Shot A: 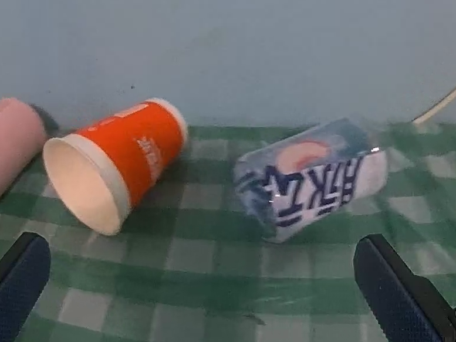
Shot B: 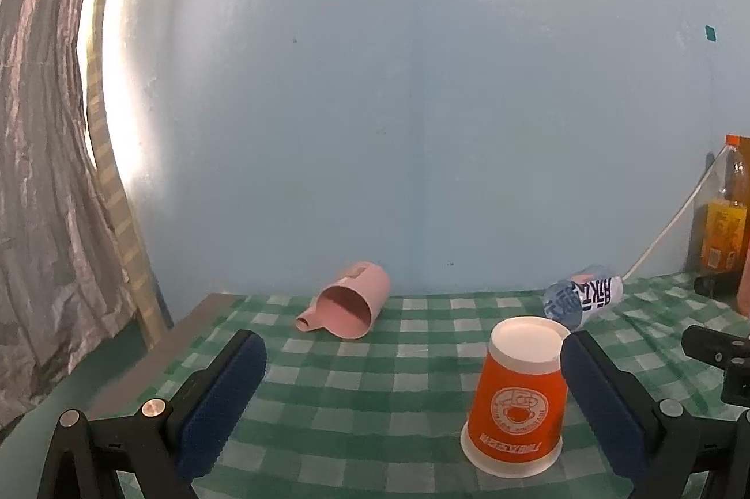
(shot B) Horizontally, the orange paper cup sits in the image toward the right.
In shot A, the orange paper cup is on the left.
